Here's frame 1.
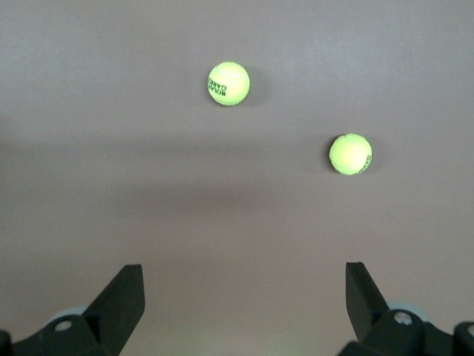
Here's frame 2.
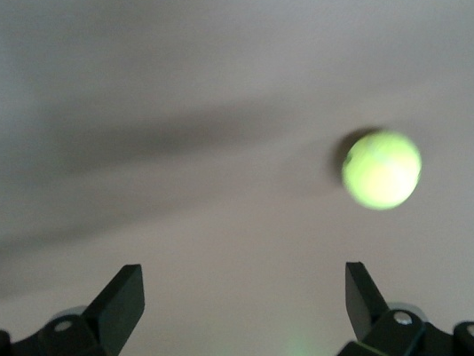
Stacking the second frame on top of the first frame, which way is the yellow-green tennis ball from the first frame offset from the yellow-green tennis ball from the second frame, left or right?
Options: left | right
left
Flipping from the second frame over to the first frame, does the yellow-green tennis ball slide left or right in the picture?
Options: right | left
left
